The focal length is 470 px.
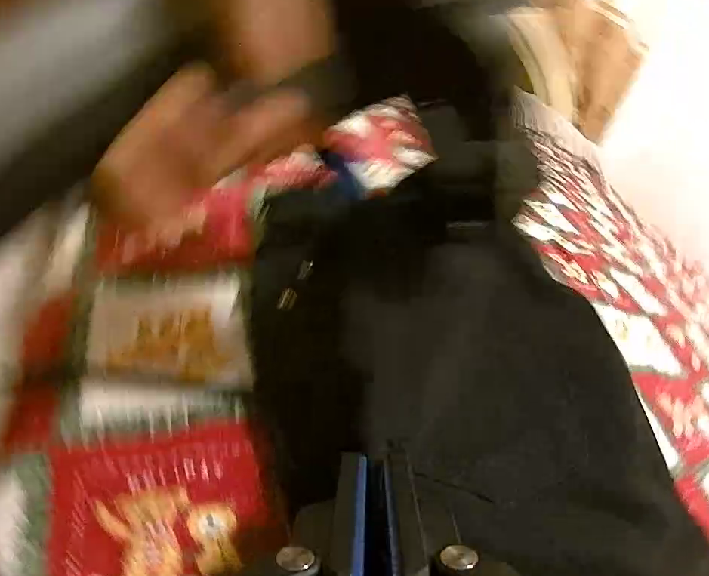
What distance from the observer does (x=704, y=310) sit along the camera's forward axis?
82.5cm

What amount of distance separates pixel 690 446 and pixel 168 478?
37.5 centimetres

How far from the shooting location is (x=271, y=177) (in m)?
0.324

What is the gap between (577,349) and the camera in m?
0.195

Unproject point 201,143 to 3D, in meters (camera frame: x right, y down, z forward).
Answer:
(-0.034, -0.033, 0.098)

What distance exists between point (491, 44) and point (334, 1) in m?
0.045

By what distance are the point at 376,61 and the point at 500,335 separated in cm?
13.0

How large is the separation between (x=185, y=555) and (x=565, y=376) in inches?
6.46

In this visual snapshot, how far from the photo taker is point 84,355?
159 millimetres

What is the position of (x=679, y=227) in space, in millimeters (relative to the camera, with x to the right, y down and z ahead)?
(1617, -356, 1906)

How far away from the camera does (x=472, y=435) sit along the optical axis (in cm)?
15.9

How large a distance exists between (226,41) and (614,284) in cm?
53.8

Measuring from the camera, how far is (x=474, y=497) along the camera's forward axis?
0.137 meters

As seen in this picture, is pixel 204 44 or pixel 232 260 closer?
pixel 204 44

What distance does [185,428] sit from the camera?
149 millimetres

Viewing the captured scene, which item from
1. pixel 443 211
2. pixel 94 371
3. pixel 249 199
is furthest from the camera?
pixel 249 199

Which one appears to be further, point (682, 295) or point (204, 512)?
point (682, 295)

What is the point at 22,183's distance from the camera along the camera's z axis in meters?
0.069

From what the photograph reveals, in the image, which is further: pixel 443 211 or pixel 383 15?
pixel 443 211

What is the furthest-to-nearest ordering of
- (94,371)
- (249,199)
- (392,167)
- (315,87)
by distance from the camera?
(392,167) → (249,199) → (94,371) → (315,87)

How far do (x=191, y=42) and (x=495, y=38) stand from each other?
0.270 feet

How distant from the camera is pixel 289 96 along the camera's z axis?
0.370 ft

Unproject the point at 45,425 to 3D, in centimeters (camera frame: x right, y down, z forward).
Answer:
(-10.7, 4.3, 12.9)
